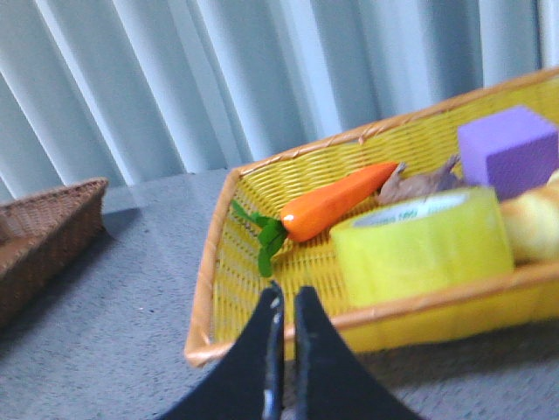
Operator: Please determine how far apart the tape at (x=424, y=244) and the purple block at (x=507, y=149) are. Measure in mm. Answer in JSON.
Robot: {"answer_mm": 161}
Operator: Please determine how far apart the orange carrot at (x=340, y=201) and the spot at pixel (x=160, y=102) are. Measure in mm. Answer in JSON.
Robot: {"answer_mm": 441}
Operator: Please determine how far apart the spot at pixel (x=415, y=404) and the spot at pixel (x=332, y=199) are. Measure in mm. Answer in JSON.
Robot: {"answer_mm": 205}
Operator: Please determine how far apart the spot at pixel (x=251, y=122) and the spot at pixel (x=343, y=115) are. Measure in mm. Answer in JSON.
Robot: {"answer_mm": 151}
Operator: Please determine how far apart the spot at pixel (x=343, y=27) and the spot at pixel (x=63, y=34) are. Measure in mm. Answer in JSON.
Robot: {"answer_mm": 439}
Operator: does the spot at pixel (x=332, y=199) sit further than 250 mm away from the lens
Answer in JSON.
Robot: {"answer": true}
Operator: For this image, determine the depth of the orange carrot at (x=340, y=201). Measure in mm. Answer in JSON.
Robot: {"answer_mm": 417}
